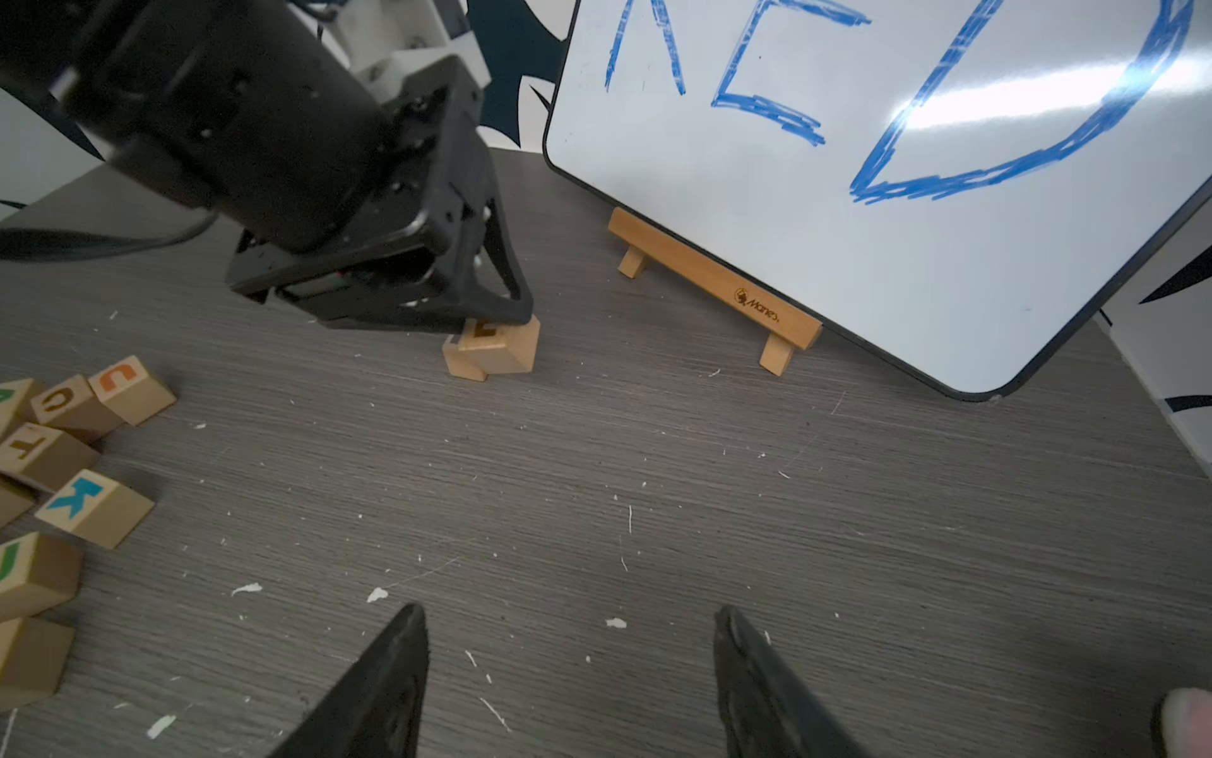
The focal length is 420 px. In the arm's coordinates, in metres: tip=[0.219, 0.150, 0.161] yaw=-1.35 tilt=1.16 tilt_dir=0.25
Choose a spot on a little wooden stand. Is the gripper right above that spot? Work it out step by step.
Little wooden stand: at (793, 327)
Where the gripper would land: (605, 702)
Gap right in the picture ≈ 0.135 m
Gap up in the picture ≈ 0.196 m
Picture right, in the arm's axes = (cos(yaw), sin(yaw)) = (cos(-1.35), sin(-1.35)) = (0.219, -0.976)
Picture up, in the arm's axes = (-sin(yaw), cos(yaw)) = (0.976, 0.219)
Move = gap right × picture right + gap up × picture up = 0.135 × (0.219, -0.976) + 0.196 × (0.976, 0.219) = (0.221, -0.089) m
Target = tip + move = (0.219, 0.150) + (0.221, -0.089) = (0.440, 0.061) m
Distance to move = √(0.221² + (-0.089)²) = 0.238 m
Lined up (within 0.02 m)? 0.238 ≥ 0.02, so no
